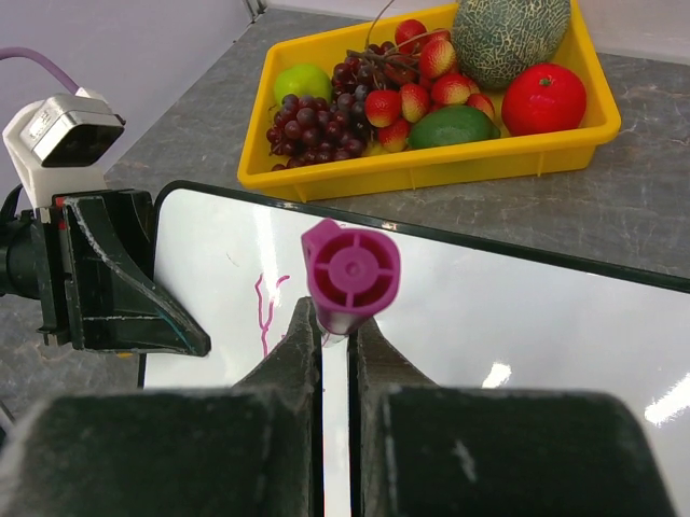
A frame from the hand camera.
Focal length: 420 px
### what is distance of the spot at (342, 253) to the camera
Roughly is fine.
0.06 meters

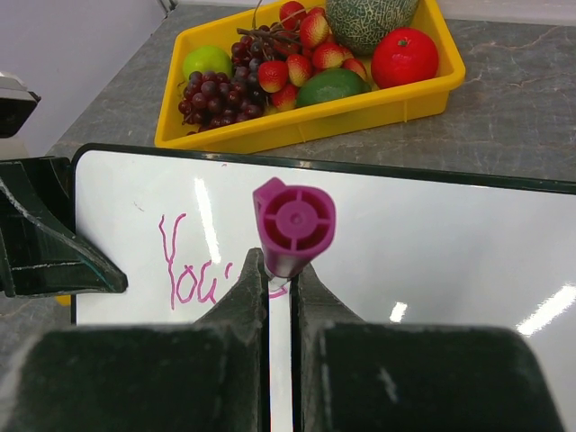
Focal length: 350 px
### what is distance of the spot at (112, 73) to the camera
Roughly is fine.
0.74 meters

